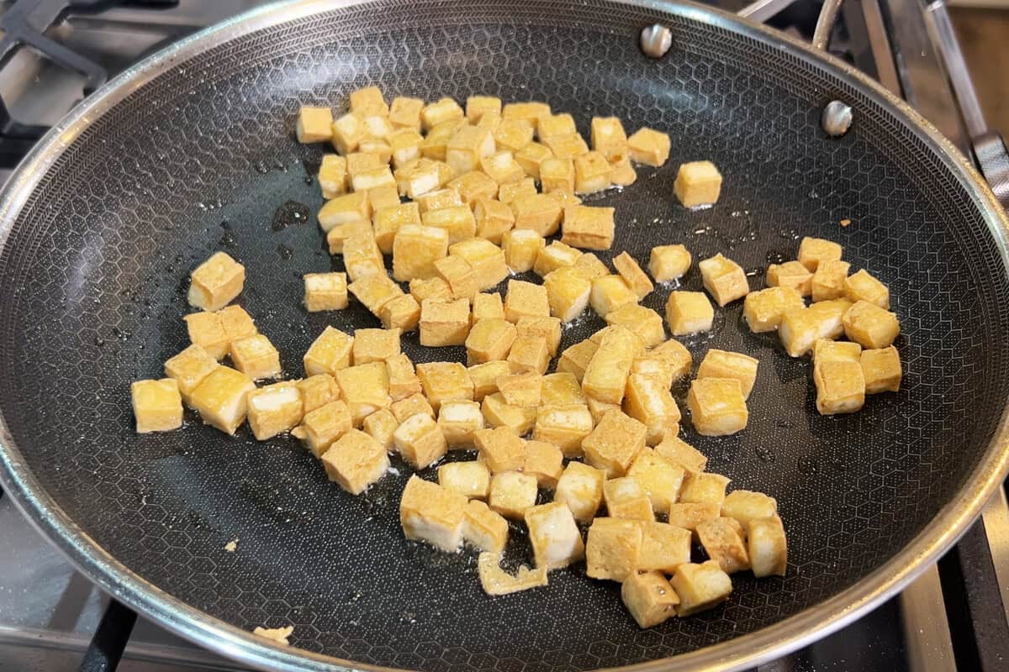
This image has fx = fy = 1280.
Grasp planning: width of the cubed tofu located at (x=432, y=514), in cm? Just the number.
1.9
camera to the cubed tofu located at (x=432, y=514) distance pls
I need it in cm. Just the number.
35.4
